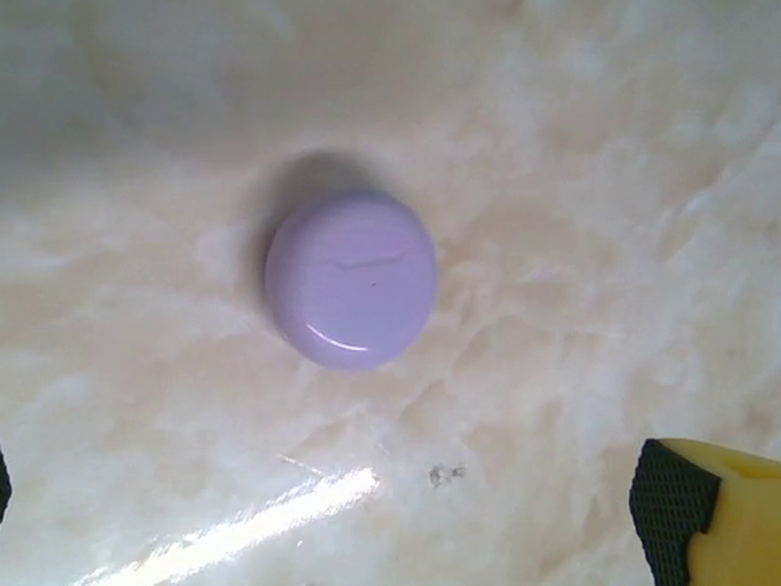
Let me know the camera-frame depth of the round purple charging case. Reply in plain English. The round purple charging case sits 16.4cm from the camera.
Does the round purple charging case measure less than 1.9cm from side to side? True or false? False
